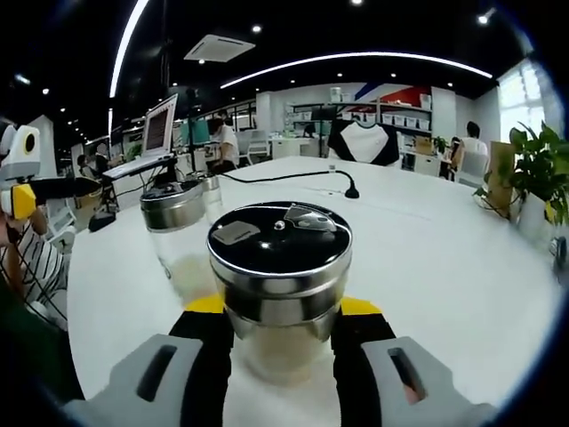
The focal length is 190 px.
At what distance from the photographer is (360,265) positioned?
0.704ft

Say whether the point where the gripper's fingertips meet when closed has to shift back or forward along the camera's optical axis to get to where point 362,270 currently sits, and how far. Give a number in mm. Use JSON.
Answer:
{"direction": "forward", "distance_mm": 78}

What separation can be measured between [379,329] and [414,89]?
5539 millimetres

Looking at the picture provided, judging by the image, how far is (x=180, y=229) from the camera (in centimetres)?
11.7

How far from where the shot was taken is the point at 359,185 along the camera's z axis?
0.528 metres

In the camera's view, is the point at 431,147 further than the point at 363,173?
Yes

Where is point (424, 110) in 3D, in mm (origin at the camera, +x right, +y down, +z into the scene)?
(3392, -2451, 3028)

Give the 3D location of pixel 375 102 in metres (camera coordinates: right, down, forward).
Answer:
(2.404, -2.863, 3.827)

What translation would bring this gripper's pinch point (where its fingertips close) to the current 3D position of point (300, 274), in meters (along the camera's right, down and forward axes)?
(-0.006, -0.038, -0.076)

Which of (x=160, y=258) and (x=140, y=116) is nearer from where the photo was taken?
(x=160, y=258)

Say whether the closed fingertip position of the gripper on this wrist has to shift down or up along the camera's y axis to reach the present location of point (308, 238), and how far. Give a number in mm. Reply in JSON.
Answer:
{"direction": "up", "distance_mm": 46}

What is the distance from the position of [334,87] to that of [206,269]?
5.490 m

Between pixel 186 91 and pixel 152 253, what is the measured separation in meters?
1.904

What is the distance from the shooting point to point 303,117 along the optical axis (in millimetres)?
5097

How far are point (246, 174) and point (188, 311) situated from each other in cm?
66.4

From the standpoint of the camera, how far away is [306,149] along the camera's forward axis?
3801mm

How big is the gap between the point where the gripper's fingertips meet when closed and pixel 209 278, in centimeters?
7.6

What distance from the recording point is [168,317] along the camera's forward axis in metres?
0.143

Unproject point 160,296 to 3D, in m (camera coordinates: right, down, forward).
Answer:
(-0.141, 0.097, 0.166)

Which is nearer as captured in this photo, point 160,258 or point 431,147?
point 160,258

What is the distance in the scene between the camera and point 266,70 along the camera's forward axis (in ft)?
11.521

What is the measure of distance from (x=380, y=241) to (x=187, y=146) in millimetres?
1990

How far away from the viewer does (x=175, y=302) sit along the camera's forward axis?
16.4cm

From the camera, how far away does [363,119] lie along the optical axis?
4166mm

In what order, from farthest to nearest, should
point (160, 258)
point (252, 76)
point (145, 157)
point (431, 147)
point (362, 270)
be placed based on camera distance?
point (252, 76) → point (431, 147) → point (145, 157) → point (362, 270) → point (160, 258)

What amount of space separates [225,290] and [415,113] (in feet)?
17.025

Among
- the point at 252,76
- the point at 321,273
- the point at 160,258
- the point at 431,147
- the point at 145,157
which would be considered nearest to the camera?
the point at 321,273
